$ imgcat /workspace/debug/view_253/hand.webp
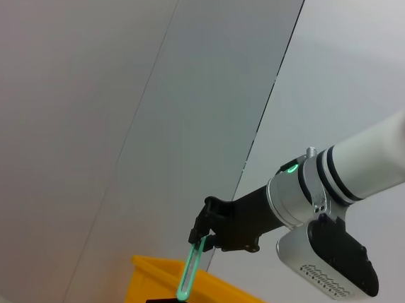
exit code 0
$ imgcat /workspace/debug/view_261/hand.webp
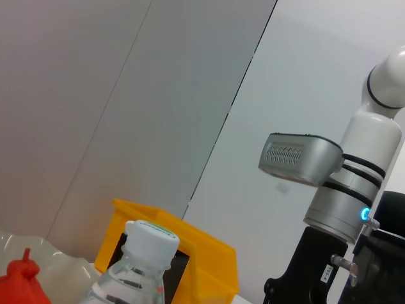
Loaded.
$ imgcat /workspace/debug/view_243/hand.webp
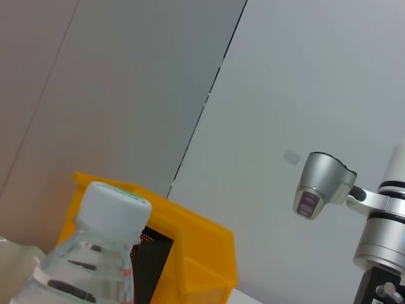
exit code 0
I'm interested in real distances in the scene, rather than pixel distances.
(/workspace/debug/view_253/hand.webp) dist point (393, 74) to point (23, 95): 73.5cm.
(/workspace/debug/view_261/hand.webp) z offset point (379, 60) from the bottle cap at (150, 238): 66.5cm.
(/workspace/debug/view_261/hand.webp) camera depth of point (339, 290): 85.0cm.
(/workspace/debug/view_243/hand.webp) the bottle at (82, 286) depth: 21.7cm.
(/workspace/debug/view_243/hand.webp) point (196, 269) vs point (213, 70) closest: Point (196, 269).
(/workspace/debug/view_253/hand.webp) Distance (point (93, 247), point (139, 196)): 10.8cm.
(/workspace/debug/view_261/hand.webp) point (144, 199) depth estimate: 80.5cm.
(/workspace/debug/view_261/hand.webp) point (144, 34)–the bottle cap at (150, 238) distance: 48.8cm.
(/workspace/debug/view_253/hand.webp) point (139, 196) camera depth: 69.5cm.
